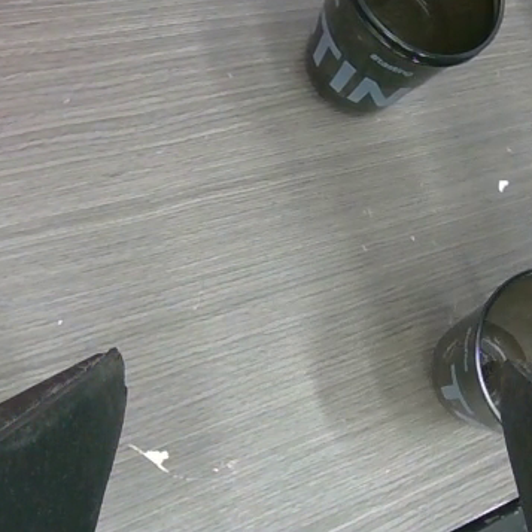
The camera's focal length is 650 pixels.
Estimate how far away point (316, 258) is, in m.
0.376
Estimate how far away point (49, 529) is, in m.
0.108
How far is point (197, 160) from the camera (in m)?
0.360
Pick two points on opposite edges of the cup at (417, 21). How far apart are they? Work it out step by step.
Physical size ≈ 9.3 cm
Edges: (318, 21), (499, 21)
Apparent size = 499 − 318 = 181 px
